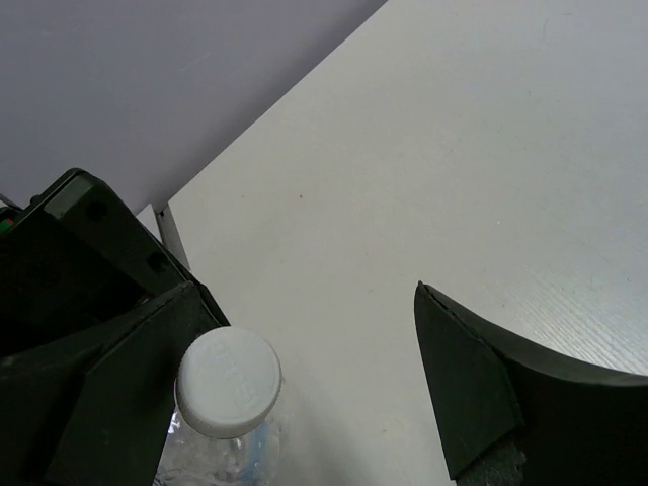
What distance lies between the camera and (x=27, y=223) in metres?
0.146

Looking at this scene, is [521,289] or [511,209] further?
[511,209]

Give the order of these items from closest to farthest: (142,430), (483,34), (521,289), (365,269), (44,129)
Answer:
1. (142,430)
2. (521,289)
3. (365,269)
4. (483,34)
5. (44,129)

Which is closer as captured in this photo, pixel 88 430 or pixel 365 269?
pixel 88 430

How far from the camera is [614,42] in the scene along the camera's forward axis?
0.437 meters

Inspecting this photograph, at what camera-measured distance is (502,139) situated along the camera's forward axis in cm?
45.1

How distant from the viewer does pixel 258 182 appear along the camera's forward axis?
2.115ft

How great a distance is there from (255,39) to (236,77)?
2.86 inches

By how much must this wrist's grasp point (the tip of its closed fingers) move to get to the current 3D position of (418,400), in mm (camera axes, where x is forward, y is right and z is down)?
(212, 93, 122)

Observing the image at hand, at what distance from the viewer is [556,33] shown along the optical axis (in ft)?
1.588

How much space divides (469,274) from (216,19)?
579 millimetres

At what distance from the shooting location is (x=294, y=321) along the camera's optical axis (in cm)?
47.4

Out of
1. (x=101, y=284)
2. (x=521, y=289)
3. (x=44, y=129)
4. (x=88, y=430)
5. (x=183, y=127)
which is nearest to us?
(x=88, y=430)

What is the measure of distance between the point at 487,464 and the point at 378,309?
34.2 centimetres

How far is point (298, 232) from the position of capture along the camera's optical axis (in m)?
0.544

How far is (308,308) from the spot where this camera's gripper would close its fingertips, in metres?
0.328

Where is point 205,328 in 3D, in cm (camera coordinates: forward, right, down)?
(17.5, -5.3, 3.5)

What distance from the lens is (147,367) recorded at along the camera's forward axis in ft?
0.350

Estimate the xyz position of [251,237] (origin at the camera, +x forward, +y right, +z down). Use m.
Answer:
(0.587, -0.107, -0.017)

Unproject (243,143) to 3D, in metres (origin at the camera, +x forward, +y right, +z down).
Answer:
(0.727, -0.148, -0.194)

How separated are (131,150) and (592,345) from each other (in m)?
0.739

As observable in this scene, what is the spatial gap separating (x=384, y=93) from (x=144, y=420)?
58.0 centimetres

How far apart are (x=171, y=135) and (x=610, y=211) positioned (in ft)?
2.238

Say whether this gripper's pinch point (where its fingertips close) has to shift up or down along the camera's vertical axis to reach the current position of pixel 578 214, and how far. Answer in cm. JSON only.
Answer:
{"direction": "up", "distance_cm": 4.9}

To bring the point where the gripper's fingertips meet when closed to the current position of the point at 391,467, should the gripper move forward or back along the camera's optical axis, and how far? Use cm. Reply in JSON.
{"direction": "forward", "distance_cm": 19.6}

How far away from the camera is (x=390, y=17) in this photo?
68.5 cm
